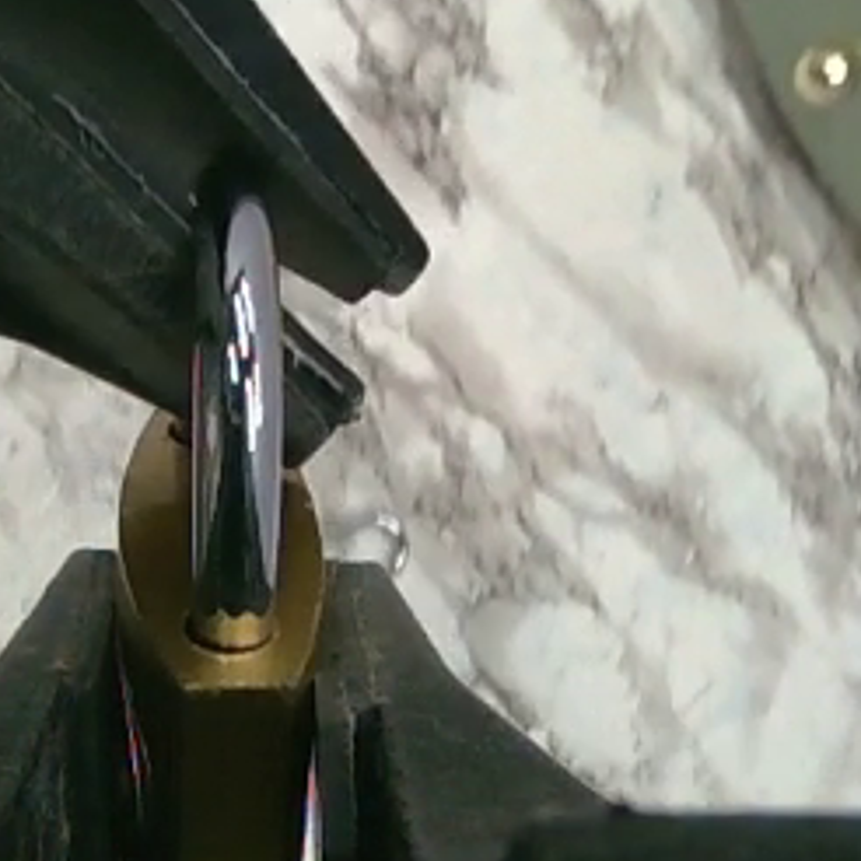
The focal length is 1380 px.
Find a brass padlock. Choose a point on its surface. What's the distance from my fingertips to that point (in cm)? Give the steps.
Where the fingertips would meet: pixel (230, 571), depth ≈ 14.9 cm
Brass padlock: pixel (222, 561), depth ≈ 11.1 cm
Ahead = object depth - fingertip depth = 11.1 - 14.9 = -3.8 cm
Right of the fingertips ≈ 0.1 cm
Down from the fingertips ≈ -0.5 cm
Total distance = √(ahead² + right² + down²) = √((-3.8)² + 0.1² + (-0.5)²) = 3.8 cm
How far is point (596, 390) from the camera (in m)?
0.51
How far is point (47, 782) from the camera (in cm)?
9.2
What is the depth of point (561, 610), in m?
0.50
